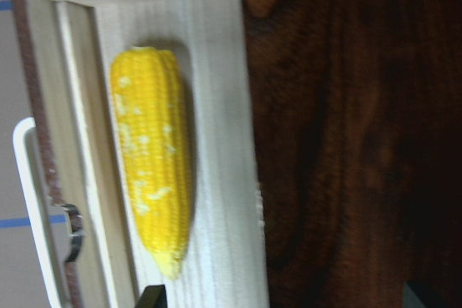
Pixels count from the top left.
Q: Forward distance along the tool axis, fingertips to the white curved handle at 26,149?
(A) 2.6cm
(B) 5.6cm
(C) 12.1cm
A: (C)
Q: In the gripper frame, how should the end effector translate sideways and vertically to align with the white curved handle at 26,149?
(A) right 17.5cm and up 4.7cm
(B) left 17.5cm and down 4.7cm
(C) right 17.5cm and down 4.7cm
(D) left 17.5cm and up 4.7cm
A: (D)
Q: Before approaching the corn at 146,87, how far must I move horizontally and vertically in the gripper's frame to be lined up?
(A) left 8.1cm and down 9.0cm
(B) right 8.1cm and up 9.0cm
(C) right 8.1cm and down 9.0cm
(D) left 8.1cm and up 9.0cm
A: (D)
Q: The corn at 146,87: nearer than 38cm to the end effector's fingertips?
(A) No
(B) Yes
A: (B)
